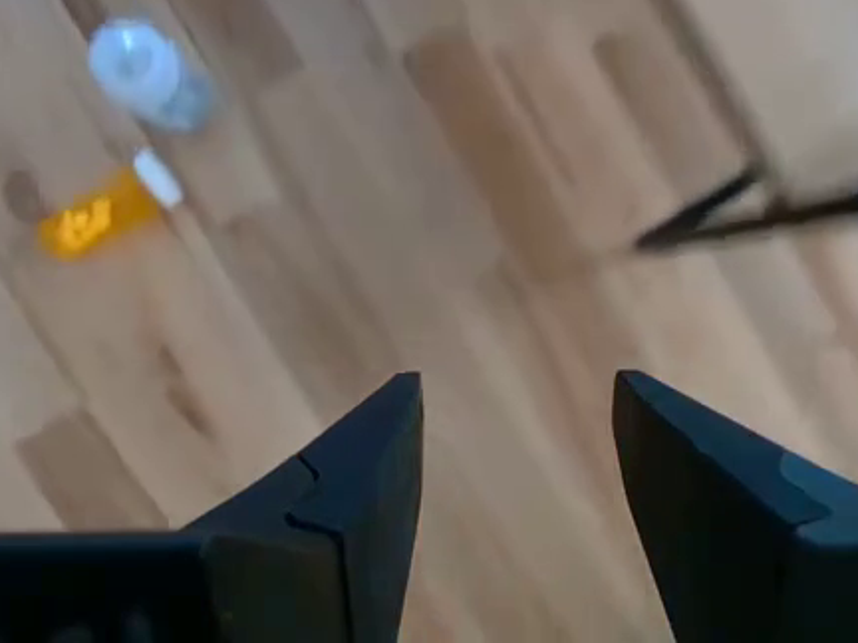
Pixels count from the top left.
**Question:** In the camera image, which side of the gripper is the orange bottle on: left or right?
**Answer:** Left

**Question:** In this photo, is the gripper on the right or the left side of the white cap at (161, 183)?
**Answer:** Right

